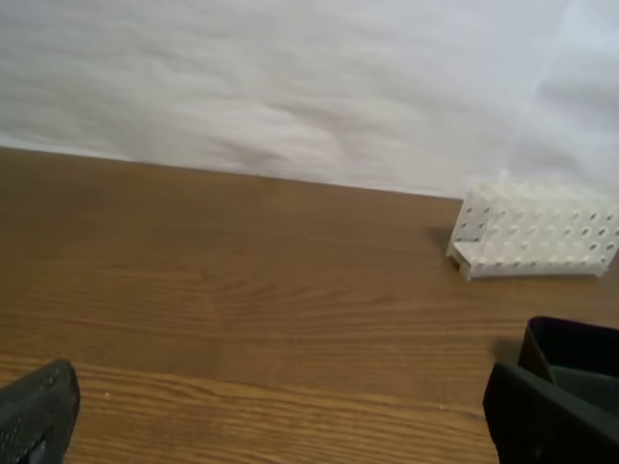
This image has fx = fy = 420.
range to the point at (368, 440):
28.2 cm
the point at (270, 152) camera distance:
62.1 cm
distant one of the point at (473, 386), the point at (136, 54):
the point at (136, 54)
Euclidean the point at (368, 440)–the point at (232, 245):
25.2 cm
